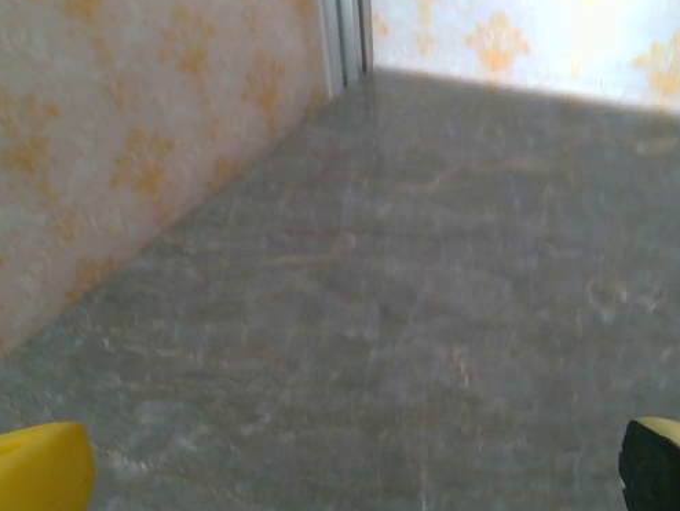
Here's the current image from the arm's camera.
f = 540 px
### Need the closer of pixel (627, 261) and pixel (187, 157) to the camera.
pixel (627, 261)

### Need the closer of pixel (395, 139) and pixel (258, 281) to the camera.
pixel (258, 281)

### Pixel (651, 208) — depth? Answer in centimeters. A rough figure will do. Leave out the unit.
35

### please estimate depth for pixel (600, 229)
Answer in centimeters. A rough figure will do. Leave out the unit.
34

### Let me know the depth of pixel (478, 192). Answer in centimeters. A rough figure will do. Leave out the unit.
39

